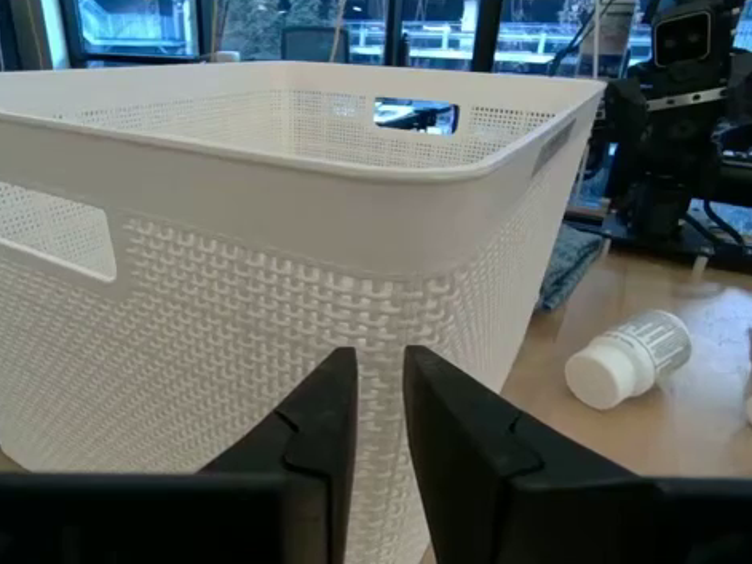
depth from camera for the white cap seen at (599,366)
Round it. 37 centimeters.
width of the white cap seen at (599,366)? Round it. 5 centimeters.
